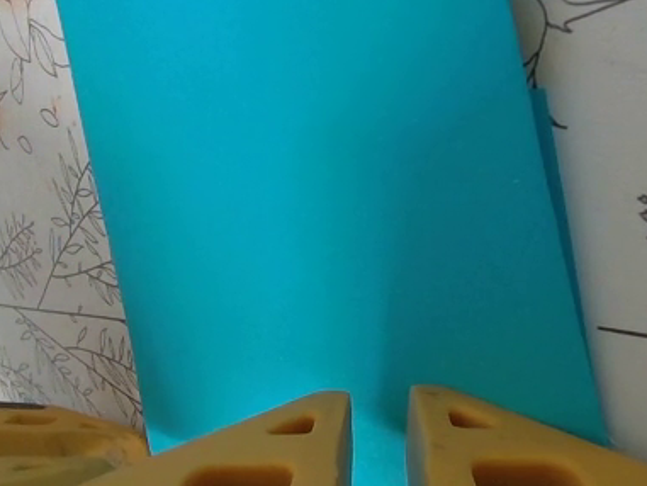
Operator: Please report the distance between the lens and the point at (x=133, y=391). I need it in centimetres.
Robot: 15.5cm.
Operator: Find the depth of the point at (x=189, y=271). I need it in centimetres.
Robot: 12.3cm.
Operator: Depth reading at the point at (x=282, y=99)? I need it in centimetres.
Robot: 9.5cm.
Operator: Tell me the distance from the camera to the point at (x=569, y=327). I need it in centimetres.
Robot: 7.5cm.
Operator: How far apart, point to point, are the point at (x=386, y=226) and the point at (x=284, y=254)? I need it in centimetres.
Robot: 2.1cm.
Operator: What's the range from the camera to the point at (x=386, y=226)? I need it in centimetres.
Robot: 8.9cm.
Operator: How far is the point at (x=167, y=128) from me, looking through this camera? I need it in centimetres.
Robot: 11.6cm.
